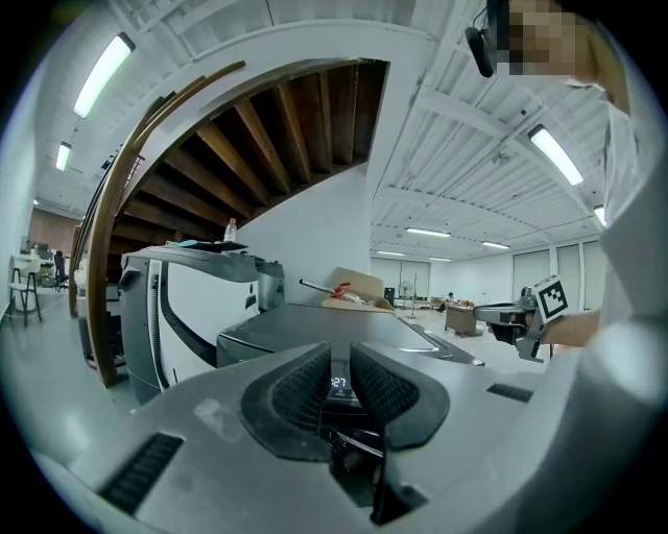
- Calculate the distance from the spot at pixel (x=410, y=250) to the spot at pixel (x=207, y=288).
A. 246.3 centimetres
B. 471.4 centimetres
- B. 471.4 centimetres
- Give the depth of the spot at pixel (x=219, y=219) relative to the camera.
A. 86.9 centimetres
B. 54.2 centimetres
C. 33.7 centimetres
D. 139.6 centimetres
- D. 139.6 centimetres
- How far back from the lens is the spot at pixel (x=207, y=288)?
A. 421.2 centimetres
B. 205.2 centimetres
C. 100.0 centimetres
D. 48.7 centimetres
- D. 48.7 centimetres
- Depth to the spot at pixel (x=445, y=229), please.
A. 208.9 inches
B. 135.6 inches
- B. 135.6 inches
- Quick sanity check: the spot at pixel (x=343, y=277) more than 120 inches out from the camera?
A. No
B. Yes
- A. No
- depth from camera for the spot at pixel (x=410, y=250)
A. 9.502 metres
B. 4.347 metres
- B. 4.347 metres
